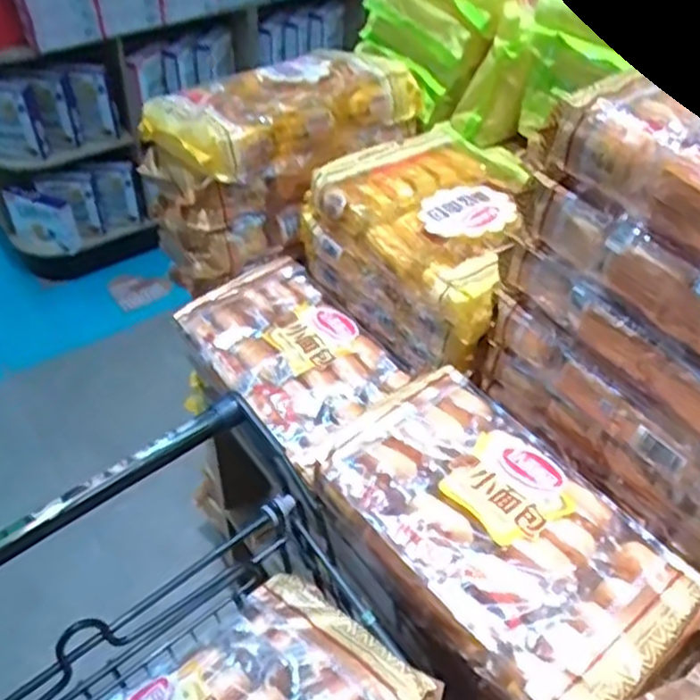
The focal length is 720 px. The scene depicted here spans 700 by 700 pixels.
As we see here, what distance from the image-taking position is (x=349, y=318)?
906 mm

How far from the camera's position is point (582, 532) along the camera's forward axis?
65.4 cm

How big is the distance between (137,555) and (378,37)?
1058 millimetres

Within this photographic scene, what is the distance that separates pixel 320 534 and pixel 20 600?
3.273 feet

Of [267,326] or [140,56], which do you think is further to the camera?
[140,56]

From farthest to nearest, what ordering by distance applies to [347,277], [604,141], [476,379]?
[347,277] > [476,379] > [604,141]

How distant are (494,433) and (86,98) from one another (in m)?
1.44

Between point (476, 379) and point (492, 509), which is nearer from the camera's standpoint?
point (492, 509)

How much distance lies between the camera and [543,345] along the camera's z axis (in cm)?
67.8

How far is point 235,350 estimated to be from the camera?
891mm

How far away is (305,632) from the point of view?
0.64 m

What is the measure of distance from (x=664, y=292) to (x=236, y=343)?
52.4 cm

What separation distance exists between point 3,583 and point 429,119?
118.0cm

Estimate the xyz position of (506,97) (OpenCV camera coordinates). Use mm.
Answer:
(194, -313, 886)

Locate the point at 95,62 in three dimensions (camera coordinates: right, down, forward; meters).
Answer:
(-0.585, -0.659, 1.641)

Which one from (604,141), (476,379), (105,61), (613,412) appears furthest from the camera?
(105,61)

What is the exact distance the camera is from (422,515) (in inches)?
26.00

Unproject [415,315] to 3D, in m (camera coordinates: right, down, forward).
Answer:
(0.074, -0.039, 0.806)

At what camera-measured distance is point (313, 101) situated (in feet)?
2.85

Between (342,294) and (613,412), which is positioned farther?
(342,294)

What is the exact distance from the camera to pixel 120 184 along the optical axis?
1.89 meters

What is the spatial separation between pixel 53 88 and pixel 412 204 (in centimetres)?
116.5

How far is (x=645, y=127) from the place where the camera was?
0.51 meters
